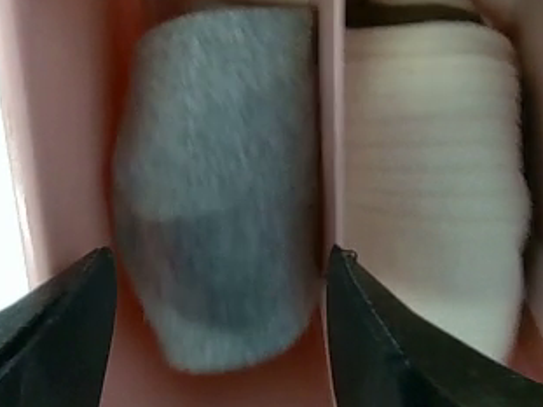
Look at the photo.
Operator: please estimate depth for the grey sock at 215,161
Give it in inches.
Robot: around 6.2 inches
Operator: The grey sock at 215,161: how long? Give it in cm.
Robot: around 8.5 centimeters
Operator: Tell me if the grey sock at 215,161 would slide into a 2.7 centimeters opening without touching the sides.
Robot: no
